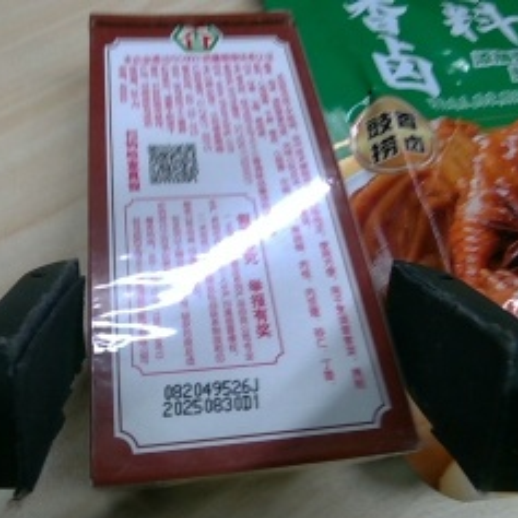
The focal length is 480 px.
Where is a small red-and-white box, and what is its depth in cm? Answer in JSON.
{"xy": [226, 230], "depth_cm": 10.0}
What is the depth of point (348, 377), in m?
0.087
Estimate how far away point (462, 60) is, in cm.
14.8
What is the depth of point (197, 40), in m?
0.126
